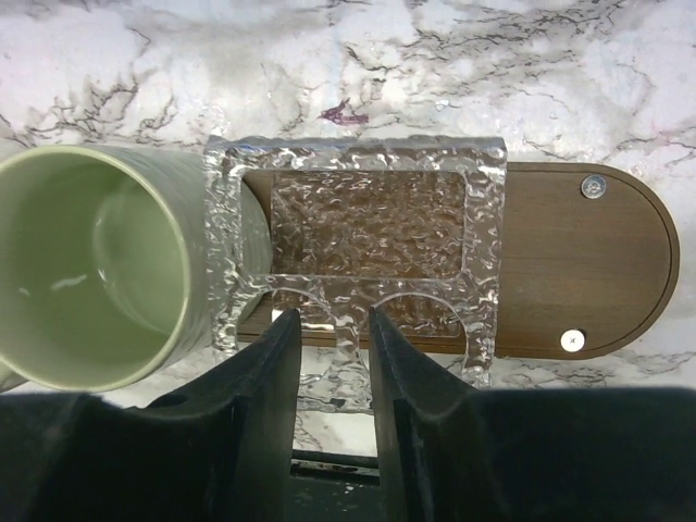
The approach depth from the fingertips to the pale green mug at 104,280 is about 6.2 cm.
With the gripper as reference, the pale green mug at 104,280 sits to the left.
